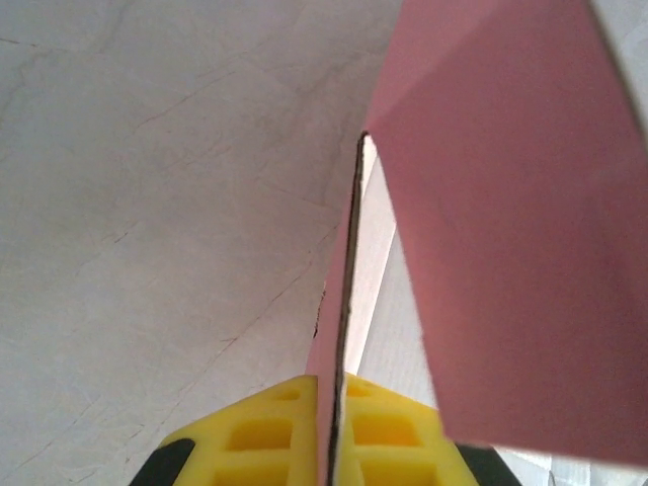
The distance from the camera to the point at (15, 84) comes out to 20.0cm.
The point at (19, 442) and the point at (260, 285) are 13.3cm apart.
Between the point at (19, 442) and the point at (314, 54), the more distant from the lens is the point at (314, 54).
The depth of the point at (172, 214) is 21.5cm.
